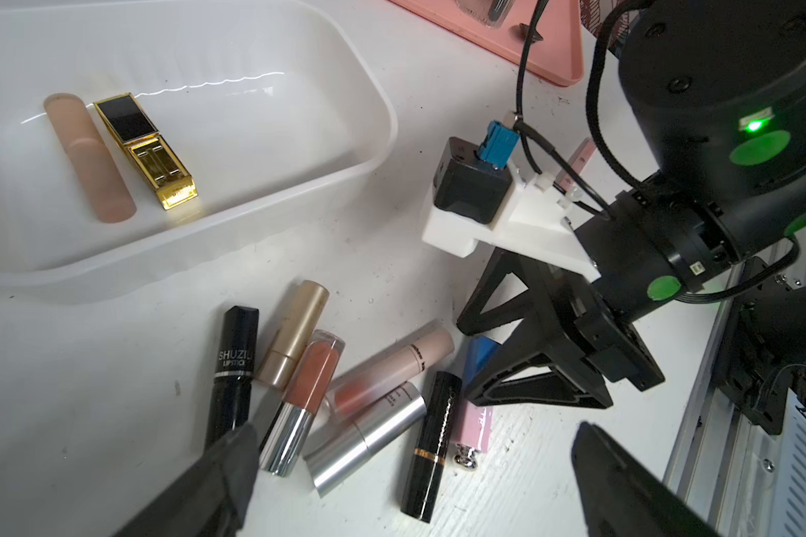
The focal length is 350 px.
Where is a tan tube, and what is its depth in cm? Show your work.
Location: (98, 175)
Edge pixels: (58, 93), (121, 221)
Apparent span = √((121 - 58)² + (221 - 93)²) = 143 px
Real span ≈ 9.2 cm
Depth = focal length · real span / apparent span = 350 · 9.2 / 143 = 22.5 cm
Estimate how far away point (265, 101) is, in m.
0.300
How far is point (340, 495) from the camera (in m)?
0.206
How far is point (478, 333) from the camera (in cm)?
24.8
